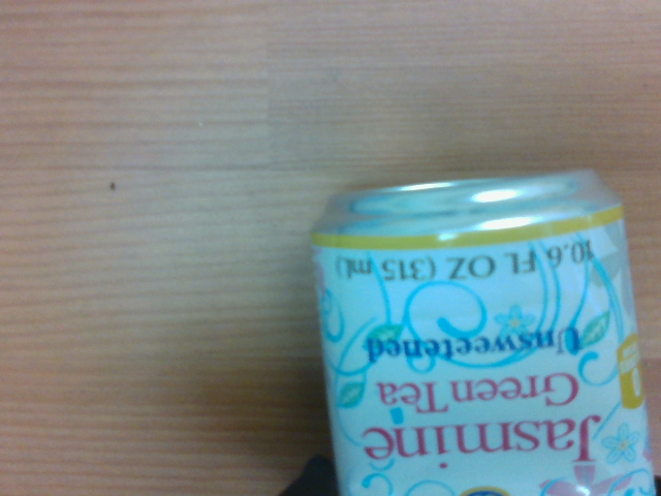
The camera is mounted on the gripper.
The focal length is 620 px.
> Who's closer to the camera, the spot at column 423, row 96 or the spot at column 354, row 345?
The spot at column 354, row 345.
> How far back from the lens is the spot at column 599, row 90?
12.1 cm.
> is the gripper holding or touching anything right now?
can't tell, only a dark bit shows by the can
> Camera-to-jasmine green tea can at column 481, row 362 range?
8.7 cm.
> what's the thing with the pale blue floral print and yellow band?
a can of unsweetened jasmine green tea
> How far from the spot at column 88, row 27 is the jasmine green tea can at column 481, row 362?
9.5 cm.
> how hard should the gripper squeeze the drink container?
Use a gentle, even grip on its sides, since the thin metal wall can dent.
